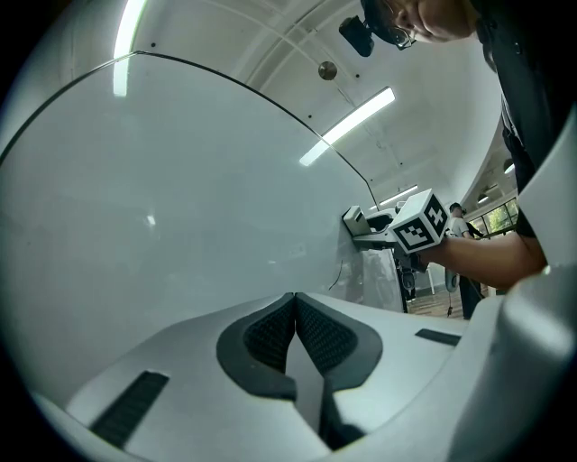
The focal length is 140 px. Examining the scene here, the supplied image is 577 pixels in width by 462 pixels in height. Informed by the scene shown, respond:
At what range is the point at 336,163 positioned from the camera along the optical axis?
0.498 meters

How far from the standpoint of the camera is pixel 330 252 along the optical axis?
0.254 m

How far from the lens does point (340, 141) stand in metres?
2.585

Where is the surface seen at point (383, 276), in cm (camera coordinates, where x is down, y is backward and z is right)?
(18.0, -43.9, 35.3)

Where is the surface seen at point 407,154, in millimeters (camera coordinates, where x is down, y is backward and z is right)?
(-2070, -2814, 3260)

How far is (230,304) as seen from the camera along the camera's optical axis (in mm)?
118

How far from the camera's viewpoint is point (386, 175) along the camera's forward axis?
3.587 metres

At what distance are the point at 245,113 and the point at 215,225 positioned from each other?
276mm

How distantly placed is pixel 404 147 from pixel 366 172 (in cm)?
127.1

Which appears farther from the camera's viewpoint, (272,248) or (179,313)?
(272,248)

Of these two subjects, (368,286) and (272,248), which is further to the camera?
(368,286)

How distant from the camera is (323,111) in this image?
73.06 inches

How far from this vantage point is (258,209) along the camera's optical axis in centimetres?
18.0

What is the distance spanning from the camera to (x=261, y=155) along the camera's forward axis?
22.3 centimetres

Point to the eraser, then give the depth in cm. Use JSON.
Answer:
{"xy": [358, 220], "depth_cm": 31.1}

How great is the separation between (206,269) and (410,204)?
317mm

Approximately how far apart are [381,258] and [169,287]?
62.8 centimetres

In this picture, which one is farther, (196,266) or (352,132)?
(352,132)
